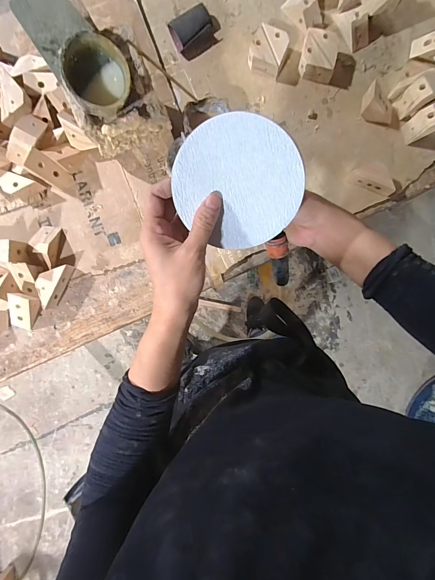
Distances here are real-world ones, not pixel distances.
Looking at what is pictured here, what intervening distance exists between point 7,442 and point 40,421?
0.16m

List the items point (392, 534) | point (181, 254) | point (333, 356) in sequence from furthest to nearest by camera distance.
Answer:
point (333, 356) > point (181, 254) > point (392, 534)

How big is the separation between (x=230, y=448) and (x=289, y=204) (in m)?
0.22

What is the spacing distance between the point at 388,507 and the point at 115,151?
0.50 m

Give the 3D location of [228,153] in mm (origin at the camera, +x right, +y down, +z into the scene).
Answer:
(10, -124, 286)

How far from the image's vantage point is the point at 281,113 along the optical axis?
58.4cm

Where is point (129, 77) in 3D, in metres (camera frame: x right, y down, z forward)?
(-0.112, -0.271, 0.399)

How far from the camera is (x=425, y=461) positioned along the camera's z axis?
0.600ft

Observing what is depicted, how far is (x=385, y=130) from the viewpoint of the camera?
584mm

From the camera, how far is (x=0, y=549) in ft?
4.33

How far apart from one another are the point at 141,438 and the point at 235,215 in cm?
24.6

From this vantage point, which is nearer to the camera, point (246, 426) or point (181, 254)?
point (246, 426)

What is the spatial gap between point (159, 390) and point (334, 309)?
3.894 ft

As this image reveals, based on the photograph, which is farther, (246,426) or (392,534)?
(246,426)

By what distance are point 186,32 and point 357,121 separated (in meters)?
0.35

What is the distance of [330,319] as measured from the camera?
1.36 m

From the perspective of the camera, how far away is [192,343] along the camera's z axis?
1355 millimetres

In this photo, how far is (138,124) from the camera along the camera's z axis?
1.414 feet

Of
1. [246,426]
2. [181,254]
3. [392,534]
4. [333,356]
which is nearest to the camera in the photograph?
[392,534]

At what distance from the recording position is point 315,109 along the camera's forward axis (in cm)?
58.2

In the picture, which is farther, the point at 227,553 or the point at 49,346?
the point at 49,346

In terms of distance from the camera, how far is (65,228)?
578 millimetres

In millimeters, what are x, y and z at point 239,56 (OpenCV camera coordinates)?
(41, -437, 586)
